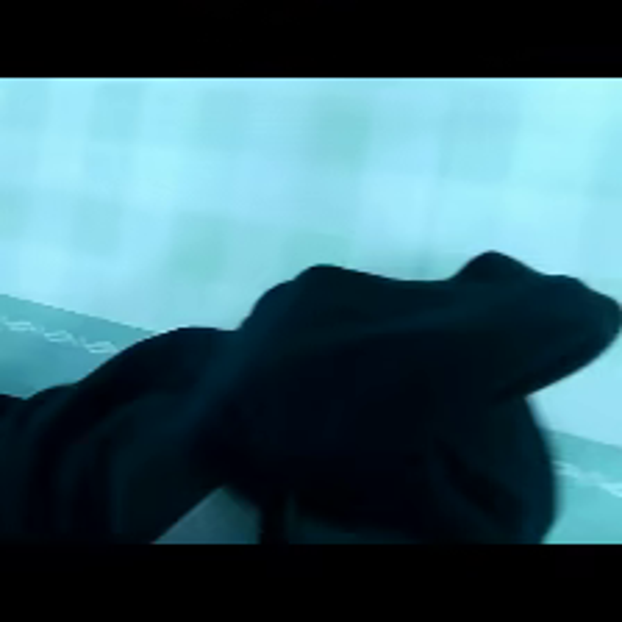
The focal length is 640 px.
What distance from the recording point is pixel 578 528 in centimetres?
32.9

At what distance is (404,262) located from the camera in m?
0.371

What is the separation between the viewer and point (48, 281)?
0.453 metres

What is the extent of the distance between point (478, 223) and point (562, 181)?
0.046 meters

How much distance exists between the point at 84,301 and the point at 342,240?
18.5 centimetres

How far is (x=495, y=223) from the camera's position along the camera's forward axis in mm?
353

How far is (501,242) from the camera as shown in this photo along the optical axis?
348mm

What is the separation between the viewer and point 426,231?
367mm

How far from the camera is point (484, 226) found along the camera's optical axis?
0.355m

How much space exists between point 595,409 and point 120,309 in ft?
0.963

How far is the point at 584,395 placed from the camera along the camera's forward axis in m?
0.332

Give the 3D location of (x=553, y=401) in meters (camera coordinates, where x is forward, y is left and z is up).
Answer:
(0.336, -0.150, -0.029)

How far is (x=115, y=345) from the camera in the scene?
1.425 ft

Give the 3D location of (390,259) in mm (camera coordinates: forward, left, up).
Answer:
(374, -71, 51)

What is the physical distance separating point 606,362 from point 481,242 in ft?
0.293

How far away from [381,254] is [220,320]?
0.109 metres

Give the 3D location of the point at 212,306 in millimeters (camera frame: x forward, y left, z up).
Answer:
(409, 37, 25)

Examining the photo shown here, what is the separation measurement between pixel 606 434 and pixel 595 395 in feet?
0.067
